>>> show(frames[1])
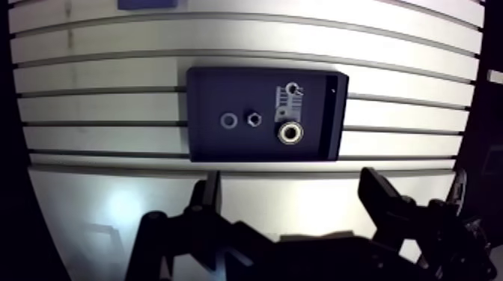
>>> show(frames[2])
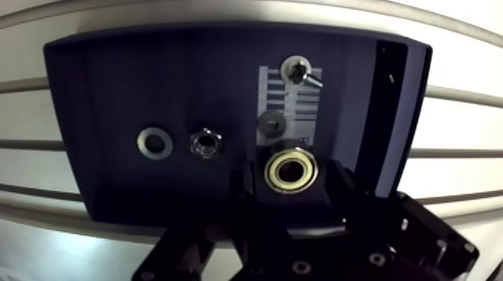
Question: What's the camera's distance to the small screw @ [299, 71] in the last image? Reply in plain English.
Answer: It's about 6.0 inches away.

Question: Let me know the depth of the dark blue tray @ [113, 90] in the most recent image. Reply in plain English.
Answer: Roughly 6.4 inches.

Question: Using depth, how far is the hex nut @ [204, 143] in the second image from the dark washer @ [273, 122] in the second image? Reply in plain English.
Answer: My estimate is 1.7 inches.

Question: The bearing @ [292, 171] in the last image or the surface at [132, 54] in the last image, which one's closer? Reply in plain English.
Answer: The surface at [132, 54] in the last image, I think.

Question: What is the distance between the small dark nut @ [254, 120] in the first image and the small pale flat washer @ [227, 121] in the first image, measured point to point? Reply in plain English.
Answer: I get 1.4 inches.

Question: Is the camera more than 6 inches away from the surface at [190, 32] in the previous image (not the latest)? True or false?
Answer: True

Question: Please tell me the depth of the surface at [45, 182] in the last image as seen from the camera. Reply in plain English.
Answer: Looks like 8.0 inches.

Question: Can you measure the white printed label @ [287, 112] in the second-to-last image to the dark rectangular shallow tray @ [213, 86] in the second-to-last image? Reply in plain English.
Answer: Close to 4.2 inches.

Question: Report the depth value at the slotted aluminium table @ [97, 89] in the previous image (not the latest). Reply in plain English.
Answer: 14.9 inches.

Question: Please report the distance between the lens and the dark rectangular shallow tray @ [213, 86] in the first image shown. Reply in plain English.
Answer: Estimated at 14.7 inches.

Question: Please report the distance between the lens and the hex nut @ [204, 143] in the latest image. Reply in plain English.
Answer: 6.7 inches from the camera.

